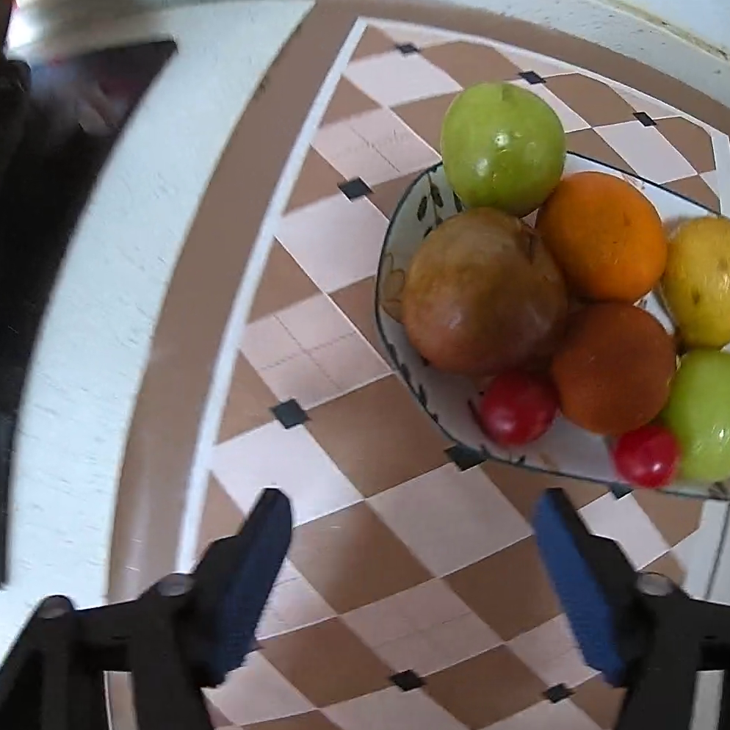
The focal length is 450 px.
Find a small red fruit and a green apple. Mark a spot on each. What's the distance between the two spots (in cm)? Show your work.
Small red fruit: at (519, 405), depth ≈ 17.4 cm
Green apple: at (503, 143), depth ≈ 15.7 cm
Gap across the image ≈ 10.2 cm
Depth gap = 17.4 − 15.7 = 1.7 cm
Total distance = √(gap across the image² + depth gap²) = √(10.2² + 1.7²) = 10.3 cm
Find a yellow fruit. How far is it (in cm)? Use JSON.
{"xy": [715, 286], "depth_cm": 16.7}
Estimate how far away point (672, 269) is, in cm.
18.2
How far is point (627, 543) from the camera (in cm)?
20.7
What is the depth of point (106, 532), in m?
0.192
